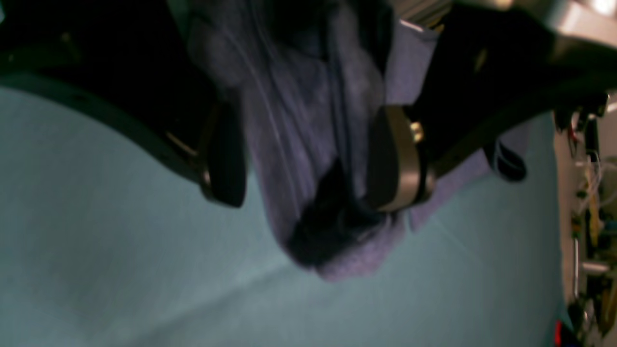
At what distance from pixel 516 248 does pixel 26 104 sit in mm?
600

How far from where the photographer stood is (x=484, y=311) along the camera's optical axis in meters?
0.347

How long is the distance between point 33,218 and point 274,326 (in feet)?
0.398

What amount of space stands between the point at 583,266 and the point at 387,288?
44.56 inches

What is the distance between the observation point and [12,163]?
0.290 ft

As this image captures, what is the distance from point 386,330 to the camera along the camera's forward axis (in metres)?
0.215

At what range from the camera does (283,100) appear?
0.477ft

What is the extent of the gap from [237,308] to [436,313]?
226 millimetres

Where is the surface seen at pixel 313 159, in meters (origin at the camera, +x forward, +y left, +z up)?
(0.158, -0.003, 0.009)

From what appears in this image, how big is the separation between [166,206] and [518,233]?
0.559m

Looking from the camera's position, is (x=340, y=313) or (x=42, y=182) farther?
(x=340, y=313)

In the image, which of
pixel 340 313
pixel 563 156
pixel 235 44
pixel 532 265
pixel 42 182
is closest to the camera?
pixel 42 182

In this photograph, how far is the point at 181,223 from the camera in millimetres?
122

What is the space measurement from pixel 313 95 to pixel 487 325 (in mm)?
399

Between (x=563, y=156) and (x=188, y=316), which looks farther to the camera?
(x=563, y=156)

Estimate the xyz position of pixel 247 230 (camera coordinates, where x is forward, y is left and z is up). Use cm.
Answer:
(14.1, 3.4, -3.1)

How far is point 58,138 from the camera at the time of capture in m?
0.097

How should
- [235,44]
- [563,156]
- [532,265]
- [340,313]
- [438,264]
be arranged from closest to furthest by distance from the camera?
[235,44] < [340,313] < [438,264] < [532,265] < [563,156]

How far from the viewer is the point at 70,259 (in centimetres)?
9.7

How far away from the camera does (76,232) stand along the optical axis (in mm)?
99

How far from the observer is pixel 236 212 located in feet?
0.454

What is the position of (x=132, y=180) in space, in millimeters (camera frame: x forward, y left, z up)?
(111, 75, -3)

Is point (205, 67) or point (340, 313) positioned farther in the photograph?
point (340, 313)
